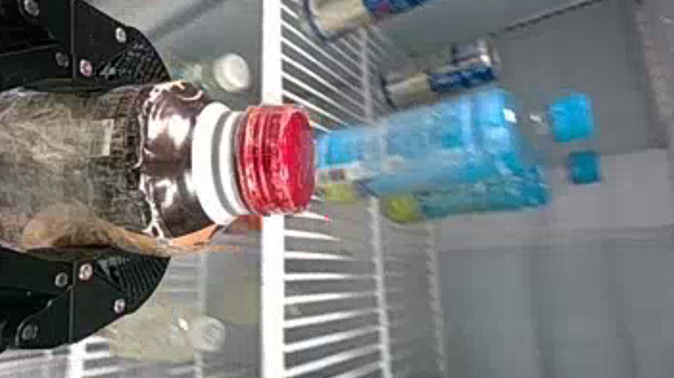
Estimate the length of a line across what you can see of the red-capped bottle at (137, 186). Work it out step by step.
Real size: about 5.5 cm
Opposite edges: (137, 87), (137, 252)
Size in pixels = 252 - 87 = 165 px
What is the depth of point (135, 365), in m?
0.438
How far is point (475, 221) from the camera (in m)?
0.553
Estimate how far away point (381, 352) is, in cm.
42.0
